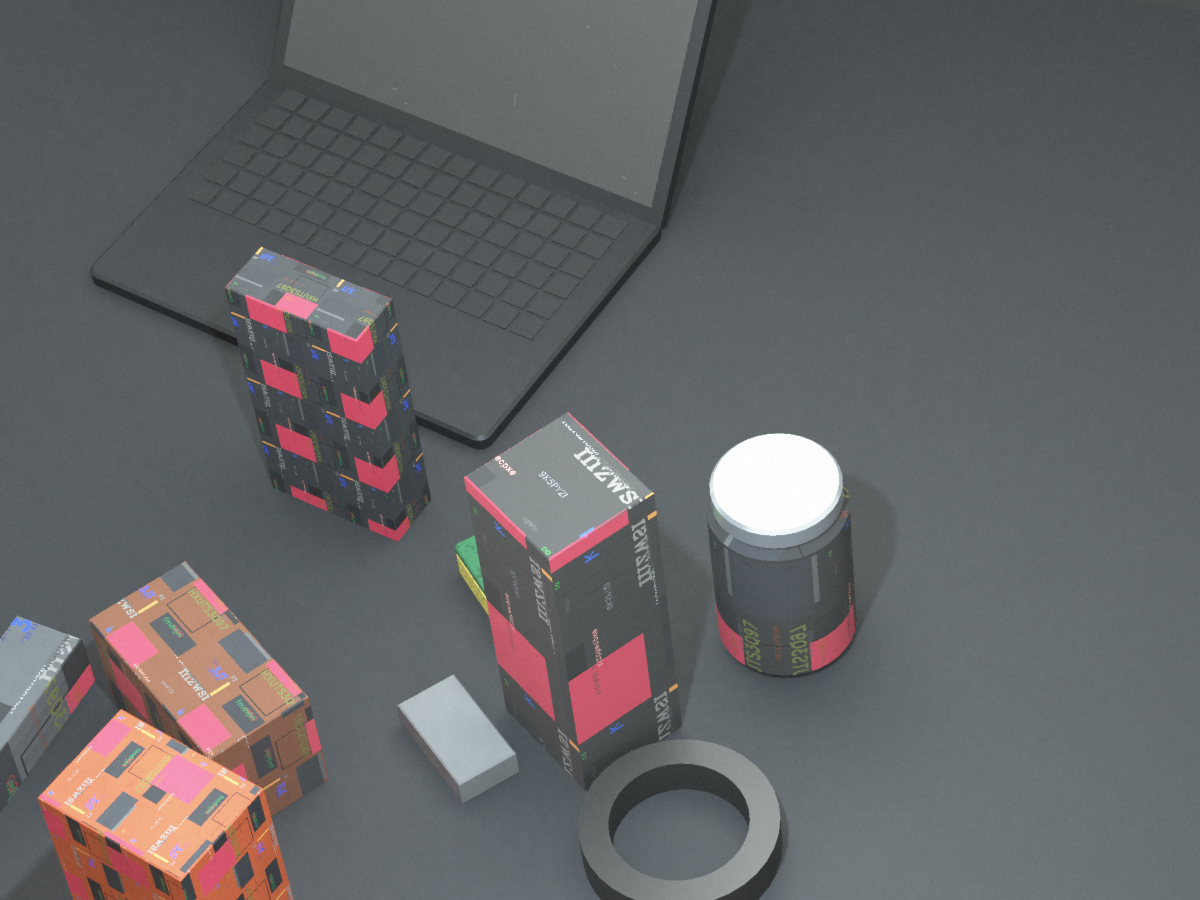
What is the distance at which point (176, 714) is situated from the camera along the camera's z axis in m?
1.952

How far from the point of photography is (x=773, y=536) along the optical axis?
1.934m

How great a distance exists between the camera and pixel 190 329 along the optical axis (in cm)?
224.4

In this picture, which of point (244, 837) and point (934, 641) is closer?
point (244, 837)

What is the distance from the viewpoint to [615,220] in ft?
7.397

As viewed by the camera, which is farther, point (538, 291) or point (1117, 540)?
point (538, 291)

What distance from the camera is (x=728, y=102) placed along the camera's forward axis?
233.3 centimetres

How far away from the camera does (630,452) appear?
2.147 metres

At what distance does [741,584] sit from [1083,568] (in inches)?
8.52

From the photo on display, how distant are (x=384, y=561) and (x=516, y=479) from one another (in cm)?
25.4

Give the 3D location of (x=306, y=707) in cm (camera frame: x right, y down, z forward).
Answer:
(-15.8, 13.9, 195.6)

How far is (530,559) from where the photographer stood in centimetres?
186.0

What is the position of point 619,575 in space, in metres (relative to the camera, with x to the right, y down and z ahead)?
(0.010, 0.065, 1.885)

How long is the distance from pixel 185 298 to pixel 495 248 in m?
0.194

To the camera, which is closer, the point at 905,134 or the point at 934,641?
the point at 934,641

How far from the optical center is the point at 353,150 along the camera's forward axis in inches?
91.20

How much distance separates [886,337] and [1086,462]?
154 millimetres
